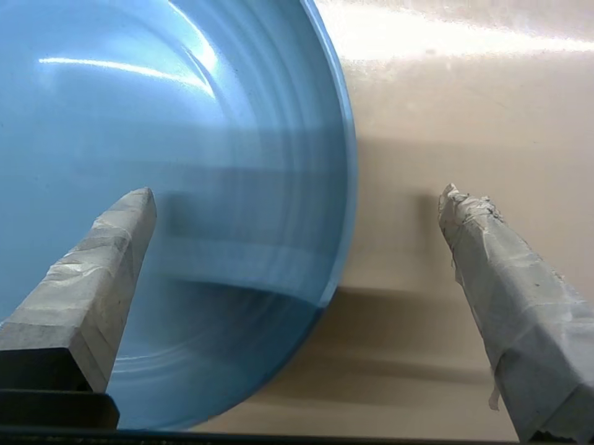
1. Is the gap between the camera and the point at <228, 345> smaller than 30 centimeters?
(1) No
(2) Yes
(2) Yes
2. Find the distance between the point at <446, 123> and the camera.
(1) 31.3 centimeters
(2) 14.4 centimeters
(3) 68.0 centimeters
(2) 14.4 centimeters
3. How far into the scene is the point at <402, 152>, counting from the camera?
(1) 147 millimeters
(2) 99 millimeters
(1) 147 millimeters
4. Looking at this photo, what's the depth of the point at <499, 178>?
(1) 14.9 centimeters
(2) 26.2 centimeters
(1) 14.9 centimeters
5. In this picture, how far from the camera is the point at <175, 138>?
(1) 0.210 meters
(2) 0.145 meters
(2) 0.145 meters
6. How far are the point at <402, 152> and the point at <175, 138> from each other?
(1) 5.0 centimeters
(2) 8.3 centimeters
(2) 8.3 centimeters
